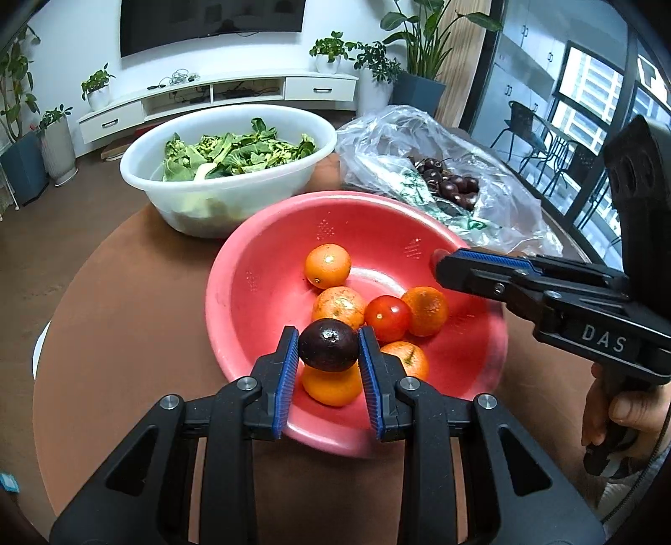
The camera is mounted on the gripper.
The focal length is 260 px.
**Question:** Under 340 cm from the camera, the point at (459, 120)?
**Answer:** yes

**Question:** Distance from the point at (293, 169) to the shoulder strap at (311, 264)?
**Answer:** not in the image

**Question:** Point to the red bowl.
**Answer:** (260, 268)

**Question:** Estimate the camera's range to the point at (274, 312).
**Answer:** 18.7 cm

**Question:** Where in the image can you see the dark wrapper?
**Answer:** no dark wrapper in this image

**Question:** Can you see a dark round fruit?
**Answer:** yes

